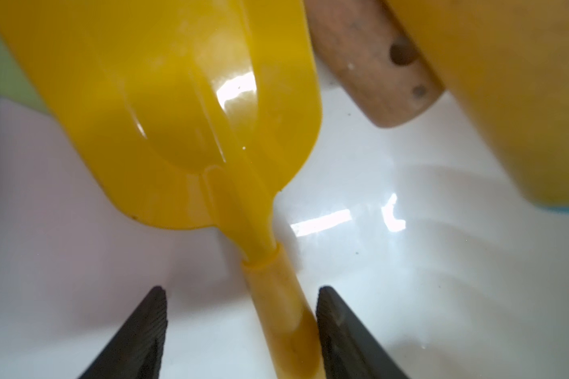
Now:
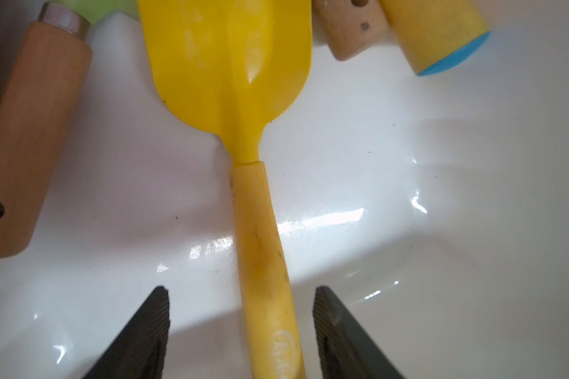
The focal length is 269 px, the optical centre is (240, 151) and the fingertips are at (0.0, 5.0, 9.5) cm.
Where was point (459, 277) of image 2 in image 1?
out of view
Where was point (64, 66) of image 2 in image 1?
out of view
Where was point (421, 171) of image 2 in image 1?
[423, 274]
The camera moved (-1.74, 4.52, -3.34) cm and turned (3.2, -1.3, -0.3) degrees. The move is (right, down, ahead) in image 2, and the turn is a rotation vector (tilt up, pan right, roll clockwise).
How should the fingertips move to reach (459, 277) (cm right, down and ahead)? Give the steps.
Match in image 1: out of view, so can't triangulate
Depth by eye ~ 13.2 cm
Right of the camera ~ 10.8 cm
Down from the camera ~ 5.8 cm
Offset = (right, down, depth) - fingertips = (10.8, 5.8, 13.2) - (0.0, 5.0, 9.5) = (10.8, 0.8, 3.7) cm
Would the fingertips close on that exact spot? no
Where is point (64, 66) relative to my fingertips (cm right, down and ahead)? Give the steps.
Match in image 1: out of view, so can't triangulate
Depth by eye ~ 9.9 cm
Right of the camera = (x - centre x) * depth / focal length = (64 - 240) * 9.9 / 269 = -6.5 cm
Down from the camera = (y - centre y) * depth / focal length = (66 - 151) * 9.9 / 269 = -3.1 cm
Offset = (right, down, depth) - fingertips = (-6.5, -3.1, 9.9) - (0.0, 5.0, 9.5) = (-6.5, -8.1, 0.4) cm
Would the fingertips close on that exact spot? no
